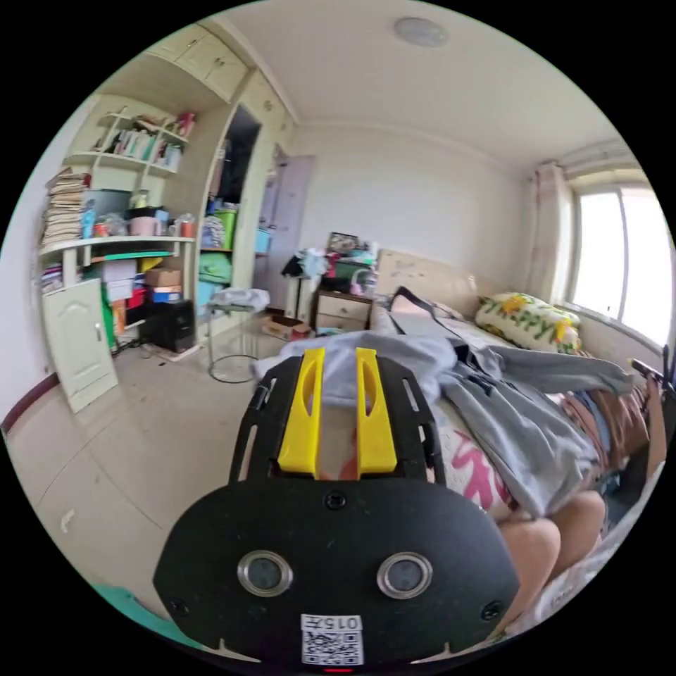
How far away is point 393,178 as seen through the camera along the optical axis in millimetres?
1925

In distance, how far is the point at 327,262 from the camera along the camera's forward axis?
2.02 m

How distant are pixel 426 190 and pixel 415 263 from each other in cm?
101.4

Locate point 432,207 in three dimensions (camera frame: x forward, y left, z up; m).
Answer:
(1.976, -1.157, 1.725)

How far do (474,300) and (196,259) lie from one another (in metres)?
3.02

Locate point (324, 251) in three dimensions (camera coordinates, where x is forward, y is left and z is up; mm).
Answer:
(2039, 167, 1023)

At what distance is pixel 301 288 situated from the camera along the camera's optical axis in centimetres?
201.7

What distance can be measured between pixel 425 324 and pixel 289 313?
1.43 m

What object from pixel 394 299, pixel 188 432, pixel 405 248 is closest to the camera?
pixel 188 432

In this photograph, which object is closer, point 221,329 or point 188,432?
point 188,432

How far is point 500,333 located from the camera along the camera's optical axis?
1.58m

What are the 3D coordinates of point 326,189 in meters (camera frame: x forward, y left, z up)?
(2.072, 0.175, 1.979)

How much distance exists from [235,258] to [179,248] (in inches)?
23.80

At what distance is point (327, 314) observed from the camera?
2.00m

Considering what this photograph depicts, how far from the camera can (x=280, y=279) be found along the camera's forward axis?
2455mm

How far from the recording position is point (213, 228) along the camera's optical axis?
1351mm

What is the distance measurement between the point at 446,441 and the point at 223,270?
6.877 feet

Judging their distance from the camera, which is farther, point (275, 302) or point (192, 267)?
point (275, 302)

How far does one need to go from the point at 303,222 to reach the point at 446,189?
6.340 ft

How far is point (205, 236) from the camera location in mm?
1330

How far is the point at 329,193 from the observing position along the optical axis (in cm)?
208.8

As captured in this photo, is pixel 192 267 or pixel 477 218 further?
pixel 477 218

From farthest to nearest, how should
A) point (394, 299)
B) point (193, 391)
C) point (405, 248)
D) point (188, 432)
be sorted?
1. point (405, 248)
2. point (394, 299)
3. point (193, 391)
4. point (188, 432)
